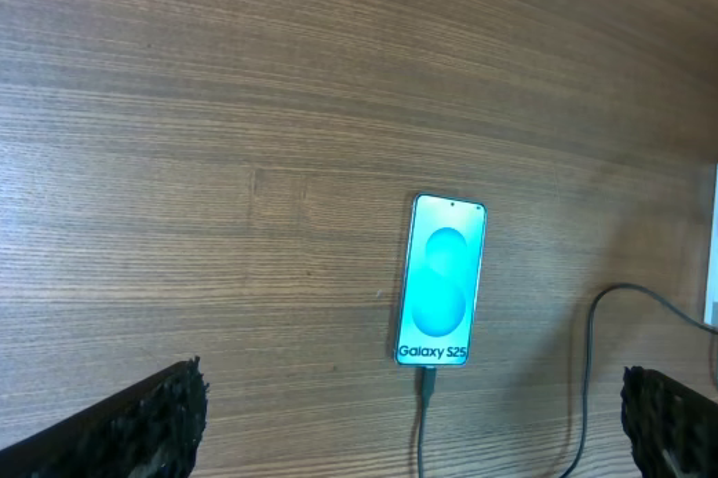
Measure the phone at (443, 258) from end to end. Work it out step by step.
Real span: about 14.5 cm
Edges: (430, 365), (451, 198)
Span in pixels = sqrt((451 - 430)^2 + (365 - 198)^2) = 168 px
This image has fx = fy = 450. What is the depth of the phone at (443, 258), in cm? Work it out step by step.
Depth = focal length * real span / span in pixels = 450 * 14.5 / 168 = 38.8 cm
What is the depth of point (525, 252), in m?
0.434
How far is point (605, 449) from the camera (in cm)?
48.5
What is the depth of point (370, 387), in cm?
37.2
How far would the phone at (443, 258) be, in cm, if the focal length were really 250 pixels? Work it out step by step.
Depth = focal length * real span / span in pixels = 250 * 14.5 / 168 = 21.6 cm
